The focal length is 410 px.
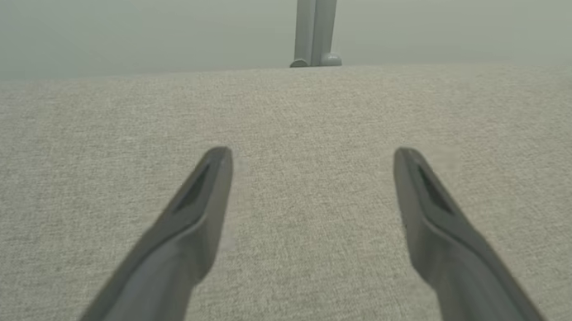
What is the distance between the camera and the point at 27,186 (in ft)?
0.692

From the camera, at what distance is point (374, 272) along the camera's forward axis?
18.0 centimetres

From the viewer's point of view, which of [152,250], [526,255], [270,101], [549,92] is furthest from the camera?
[549,92]

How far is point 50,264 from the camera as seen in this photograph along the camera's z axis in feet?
0.576

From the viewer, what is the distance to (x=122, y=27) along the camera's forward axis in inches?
22.12

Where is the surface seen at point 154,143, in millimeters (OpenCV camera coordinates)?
(-79, -10, 247)

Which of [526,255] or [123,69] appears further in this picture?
[123,69]

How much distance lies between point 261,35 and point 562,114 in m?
0.436

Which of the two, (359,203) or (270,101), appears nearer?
(359,203)

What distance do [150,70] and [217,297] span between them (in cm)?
51.1

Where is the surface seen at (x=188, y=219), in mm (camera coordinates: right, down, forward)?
(-20, 12, 86)

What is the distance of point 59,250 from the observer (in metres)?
0.181

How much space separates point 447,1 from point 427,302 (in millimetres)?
643

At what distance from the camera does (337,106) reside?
293mm

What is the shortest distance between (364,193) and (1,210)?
0.593ft

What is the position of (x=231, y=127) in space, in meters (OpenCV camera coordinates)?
(-0.035, -0.021, 0.264)

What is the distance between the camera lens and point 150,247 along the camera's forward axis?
7.9 cm

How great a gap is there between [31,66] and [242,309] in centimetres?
55.3

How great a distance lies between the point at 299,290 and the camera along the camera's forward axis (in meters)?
0.172

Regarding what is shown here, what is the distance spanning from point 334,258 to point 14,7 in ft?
1.803

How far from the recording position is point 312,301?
0.552ft

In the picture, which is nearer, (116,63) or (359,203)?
(359,203)

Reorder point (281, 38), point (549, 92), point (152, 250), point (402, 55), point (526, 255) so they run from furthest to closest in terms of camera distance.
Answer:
point (402, 55) > point (281, 38) > point (549, 92) > point (526, 255) > point (152, 250)
